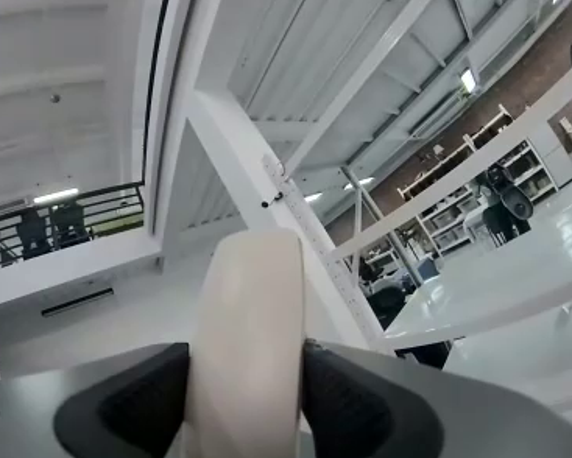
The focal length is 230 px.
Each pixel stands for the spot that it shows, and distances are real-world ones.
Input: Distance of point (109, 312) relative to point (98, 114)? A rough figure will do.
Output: 4.2 m
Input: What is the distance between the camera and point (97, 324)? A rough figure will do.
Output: 3.1 m
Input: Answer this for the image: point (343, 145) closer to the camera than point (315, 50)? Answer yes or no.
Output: Yes
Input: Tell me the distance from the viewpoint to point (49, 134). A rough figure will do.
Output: 3.3 m
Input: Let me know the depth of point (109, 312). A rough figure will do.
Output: 3.3 m
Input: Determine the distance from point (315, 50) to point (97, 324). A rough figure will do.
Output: 4.9 m
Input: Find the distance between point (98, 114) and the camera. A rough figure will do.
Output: 3.9 m
